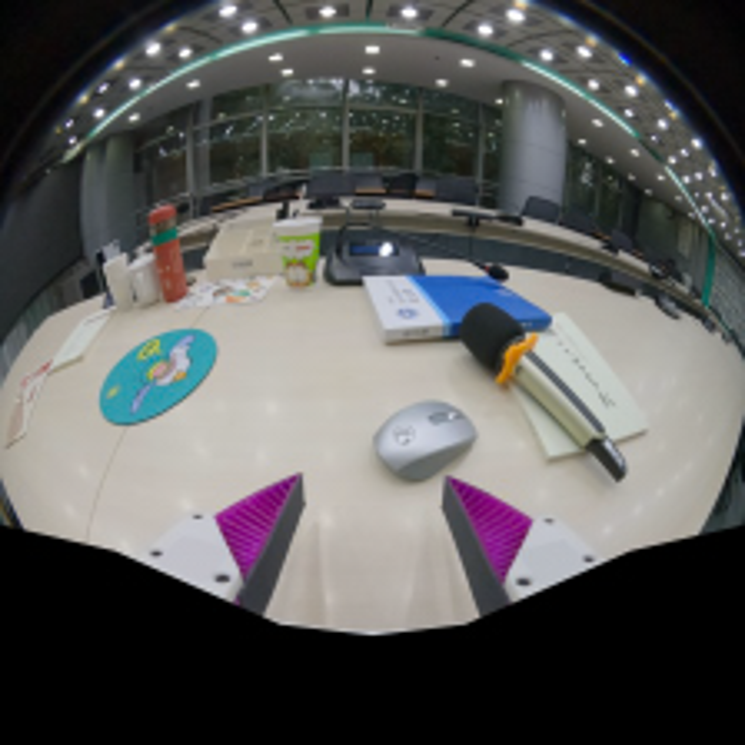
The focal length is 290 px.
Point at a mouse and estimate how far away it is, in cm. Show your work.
Position in the image: (420, 437)
Edges: (404, 411), (444, 464)
Apparent size = √((444 − 404)² + (464 − 411)²) = 66 px
True size ≈ 5.8 cm
Distance from the camera = focal length × true size ÷ apparent size = 290 × 5.8 ÷ 66 = 25.5 cm
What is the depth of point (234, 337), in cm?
40.6
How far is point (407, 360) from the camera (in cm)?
37.0
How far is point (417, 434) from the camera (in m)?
0.237
